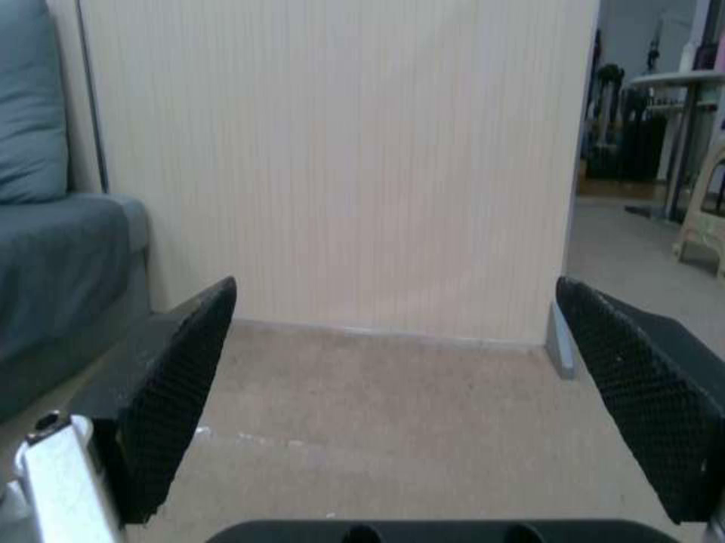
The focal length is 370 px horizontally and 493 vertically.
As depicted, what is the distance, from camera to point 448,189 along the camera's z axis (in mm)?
953

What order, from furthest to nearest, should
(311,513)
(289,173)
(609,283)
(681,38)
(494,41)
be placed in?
(681,38), (609,283), (289,173), (494,41), (311,513)

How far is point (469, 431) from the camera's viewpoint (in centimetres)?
73.5

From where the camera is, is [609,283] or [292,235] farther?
[609,283]

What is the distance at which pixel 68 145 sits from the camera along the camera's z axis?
41.77 inches

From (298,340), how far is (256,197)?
0.329 m

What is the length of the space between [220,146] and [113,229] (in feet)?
1.038

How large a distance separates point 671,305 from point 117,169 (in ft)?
5.887

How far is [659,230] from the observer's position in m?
2.213

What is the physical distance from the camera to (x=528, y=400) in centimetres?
81.3

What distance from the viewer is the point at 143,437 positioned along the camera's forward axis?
7.7 centimetres

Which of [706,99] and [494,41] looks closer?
[494,41]

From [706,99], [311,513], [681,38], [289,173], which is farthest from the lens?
[681,38]

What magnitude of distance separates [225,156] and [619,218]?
2.615m

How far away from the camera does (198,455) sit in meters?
0.695

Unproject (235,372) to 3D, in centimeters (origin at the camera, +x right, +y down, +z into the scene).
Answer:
(-31.7, 19.0, 92.4)

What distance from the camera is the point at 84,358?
0.931 m

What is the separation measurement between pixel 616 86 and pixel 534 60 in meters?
5.368

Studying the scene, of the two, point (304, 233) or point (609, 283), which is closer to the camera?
point (304, 233)

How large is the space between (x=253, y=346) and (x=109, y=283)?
0.378 m

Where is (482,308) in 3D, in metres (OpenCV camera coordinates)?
(0.337, 0.079, 1.022)

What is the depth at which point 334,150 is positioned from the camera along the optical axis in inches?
38.46

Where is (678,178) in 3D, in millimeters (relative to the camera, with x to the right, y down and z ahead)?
(2330, -512, 2668)
